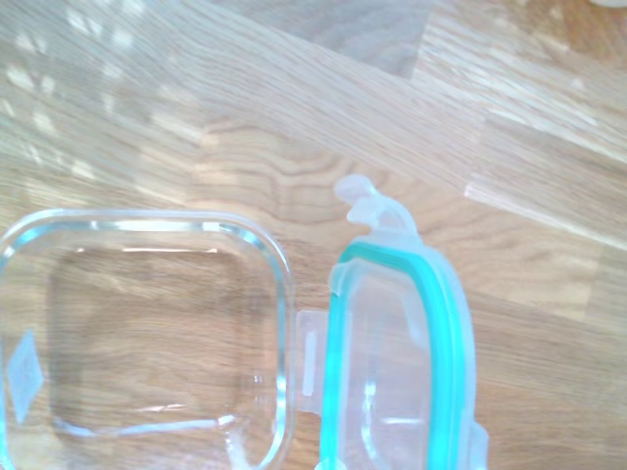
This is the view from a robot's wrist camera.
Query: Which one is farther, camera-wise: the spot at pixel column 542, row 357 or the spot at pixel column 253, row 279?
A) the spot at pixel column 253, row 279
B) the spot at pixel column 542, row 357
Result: B
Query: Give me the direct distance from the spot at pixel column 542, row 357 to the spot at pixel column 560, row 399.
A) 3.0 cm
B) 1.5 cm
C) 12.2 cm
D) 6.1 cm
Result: A
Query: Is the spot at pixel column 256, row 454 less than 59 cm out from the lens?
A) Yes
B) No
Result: A
